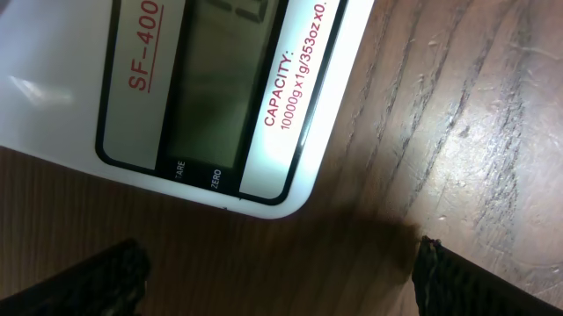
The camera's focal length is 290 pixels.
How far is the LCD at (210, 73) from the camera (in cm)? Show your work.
Physical size ≈ 2.0 cm
Edges: (181, 65), (254, 87)
Size in pixels = √((254 − 181)² + (87 − 65)²) = 76 px
Depth = focal length × physical size / size in pixels = 290 × 2.0 / 76 = 7.6 cm
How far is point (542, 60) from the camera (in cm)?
8.3
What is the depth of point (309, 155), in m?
0.081
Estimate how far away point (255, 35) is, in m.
0.073
